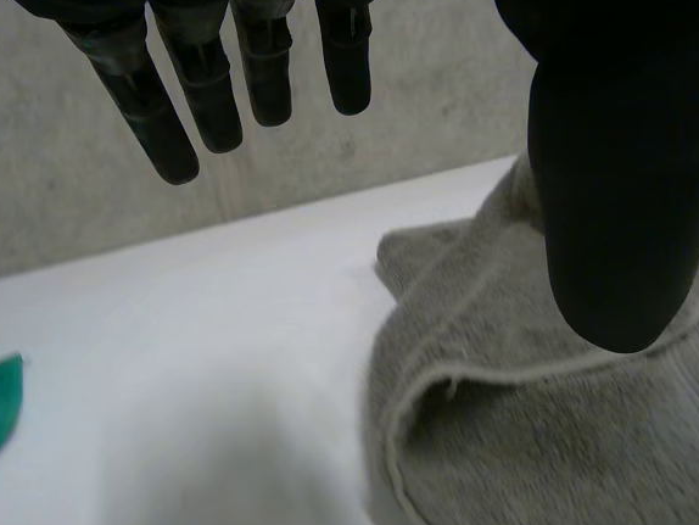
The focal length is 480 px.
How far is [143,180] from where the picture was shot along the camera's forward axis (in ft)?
2.143

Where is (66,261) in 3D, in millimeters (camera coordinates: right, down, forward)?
(-373, -1, 631)

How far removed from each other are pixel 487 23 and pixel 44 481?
889 mm

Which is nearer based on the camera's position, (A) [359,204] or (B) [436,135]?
(A) [359,204]

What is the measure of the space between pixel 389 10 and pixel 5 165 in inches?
22.72

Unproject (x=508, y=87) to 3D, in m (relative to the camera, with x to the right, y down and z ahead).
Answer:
(0.298, -0.329, 0.895)

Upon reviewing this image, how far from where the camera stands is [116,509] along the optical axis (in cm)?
28.2

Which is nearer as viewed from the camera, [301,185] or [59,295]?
[59,295]

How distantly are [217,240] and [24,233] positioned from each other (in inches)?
9.35

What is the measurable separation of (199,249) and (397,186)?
346 mm

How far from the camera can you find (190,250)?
24.07 inches

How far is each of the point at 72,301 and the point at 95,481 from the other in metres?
0.268

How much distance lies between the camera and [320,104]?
739 mm

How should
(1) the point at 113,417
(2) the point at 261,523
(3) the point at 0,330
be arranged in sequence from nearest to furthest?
(2) the point at 261,523
(1) the point at 113,417
(3) the point at 0,330

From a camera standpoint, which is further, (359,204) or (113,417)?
(359,204)

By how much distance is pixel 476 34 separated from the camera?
32.79 inches

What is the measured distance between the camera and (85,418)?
13.70 inches

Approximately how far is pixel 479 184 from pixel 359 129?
0.692 feet

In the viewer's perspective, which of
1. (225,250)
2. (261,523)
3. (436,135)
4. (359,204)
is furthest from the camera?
(436,135)

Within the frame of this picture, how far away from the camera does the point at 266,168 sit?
0.726 metres

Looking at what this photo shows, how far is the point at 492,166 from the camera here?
0.864m

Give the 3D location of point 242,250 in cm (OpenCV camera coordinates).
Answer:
(-13.0, -1.5, 58.5)

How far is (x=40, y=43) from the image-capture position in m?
0.565
